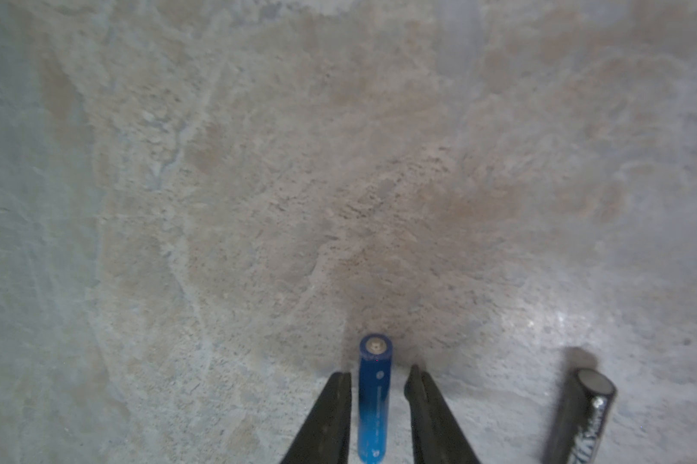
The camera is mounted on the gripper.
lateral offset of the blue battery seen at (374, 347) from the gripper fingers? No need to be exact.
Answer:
Left 3 millimeters
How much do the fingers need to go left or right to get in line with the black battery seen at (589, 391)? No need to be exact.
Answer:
Right 56 millimeters
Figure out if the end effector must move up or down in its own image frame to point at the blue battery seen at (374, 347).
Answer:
Up
